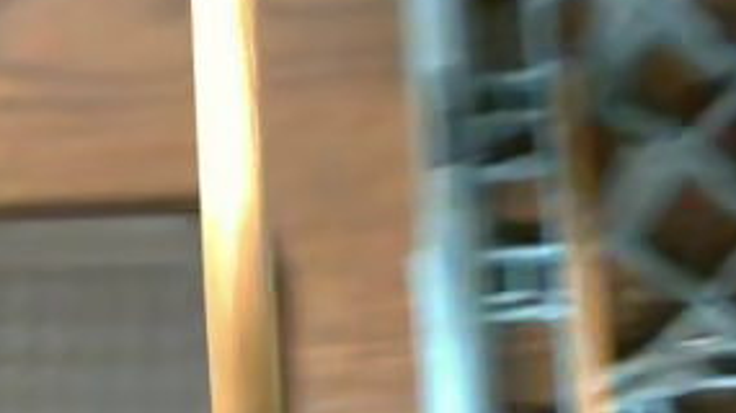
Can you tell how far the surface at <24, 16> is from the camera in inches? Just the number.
14.9
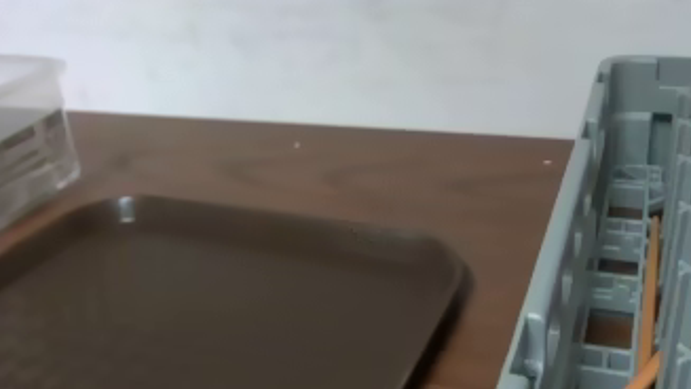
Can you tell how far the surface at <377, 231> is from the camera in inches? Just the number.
18.5
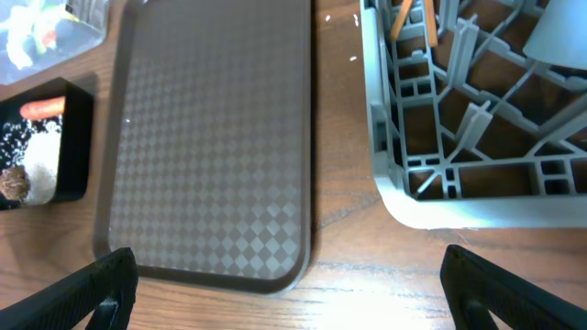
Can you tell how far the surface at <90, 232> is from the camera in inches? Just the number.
16.0
